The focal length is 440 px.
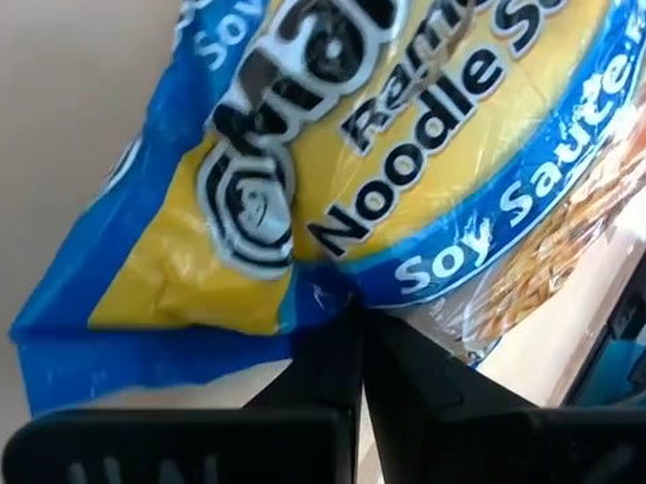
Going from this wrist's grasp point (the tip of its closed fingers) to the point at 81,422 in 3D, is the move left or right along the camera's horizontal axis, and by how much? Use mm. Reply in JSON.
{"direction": "left", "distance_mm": 28}

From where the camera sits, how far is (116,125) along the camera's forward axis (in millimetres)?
64

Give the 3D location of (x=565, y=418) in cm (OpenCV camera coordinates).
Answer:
(2.0, 1.4, 3.5)

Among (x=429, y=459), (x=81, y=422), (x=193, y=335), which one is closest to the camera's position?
(x=81, y=422)

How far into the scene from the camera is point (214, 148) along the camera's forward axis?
69mm

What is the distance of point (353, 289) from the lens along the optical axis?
88mm

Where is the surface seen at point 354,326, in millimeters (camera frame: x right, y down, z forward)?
(6, 17, 89)

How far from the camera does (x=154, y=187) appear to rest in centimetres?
6.7

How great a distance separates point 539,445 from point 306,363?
0.136ft

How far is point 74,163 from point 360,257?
50mm

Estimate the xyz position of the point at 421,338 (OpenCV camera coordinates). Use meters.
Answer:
(0.019, 0.018, 0.083)

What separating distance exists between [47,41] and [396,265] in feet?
0.215

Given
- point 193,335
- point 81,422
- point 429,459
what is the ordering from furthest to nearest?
point 193,335, point 429,459, point 81,422

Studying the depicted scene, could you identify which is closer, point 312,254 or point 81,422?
point 81,422

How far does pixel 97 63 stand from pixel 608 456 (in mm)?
74

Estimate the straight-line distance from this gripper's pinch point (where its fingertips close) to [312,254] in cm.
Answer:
3.5

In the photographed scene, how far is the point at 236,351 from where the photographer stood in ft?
0.277

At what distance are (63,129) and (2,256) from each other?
0.065 feet

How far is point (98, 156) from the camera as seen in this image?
0.210 ft

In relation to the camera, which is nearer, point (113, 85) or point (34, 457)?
point (34, 457)

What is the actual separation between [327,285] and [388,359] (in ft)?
0.062

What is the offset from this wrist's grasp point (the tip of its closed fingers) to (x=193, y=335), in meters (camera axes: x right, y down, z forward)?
(-0.033, -0.003, -0.029)

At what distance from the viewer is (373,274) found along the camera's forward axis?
8.5 cm

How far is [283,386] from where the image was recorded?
6.4cm

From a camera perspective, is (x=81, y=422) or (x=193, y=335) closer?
(x=81, y=422)

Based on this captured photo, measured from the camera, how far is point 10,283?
62mm
